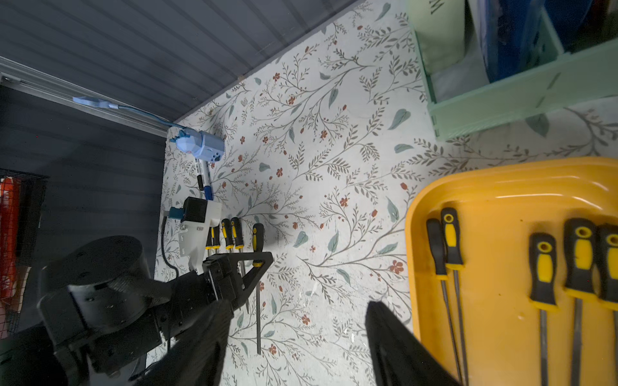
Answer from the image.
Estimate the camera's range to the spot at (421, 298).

Around 214 mm.

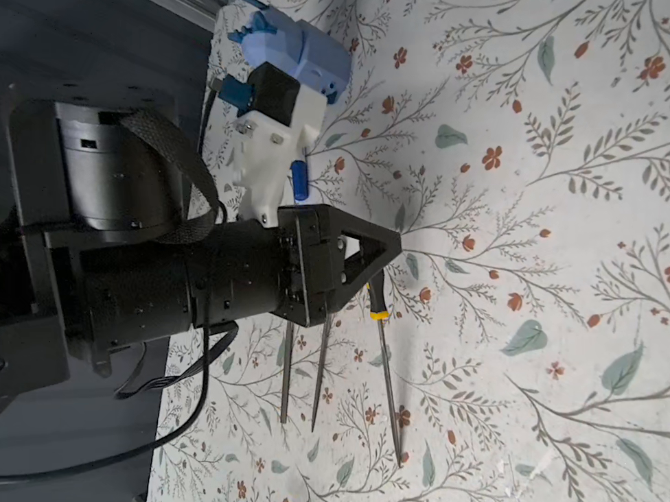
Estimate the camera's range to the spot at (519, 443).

Around 288 mm.

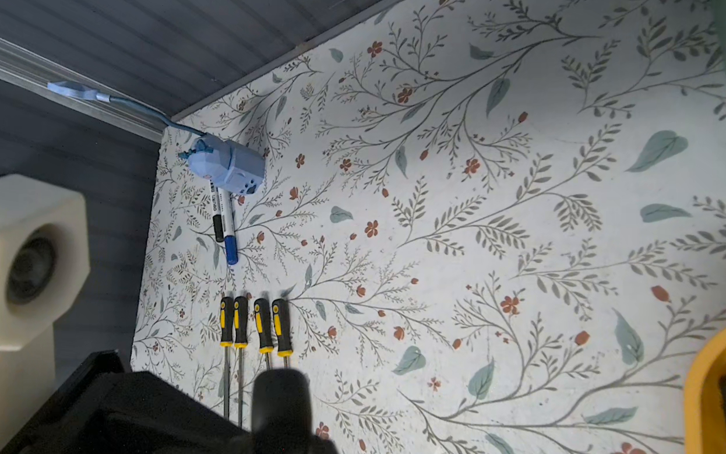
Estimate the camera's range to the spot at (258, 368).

Around 467 mm.

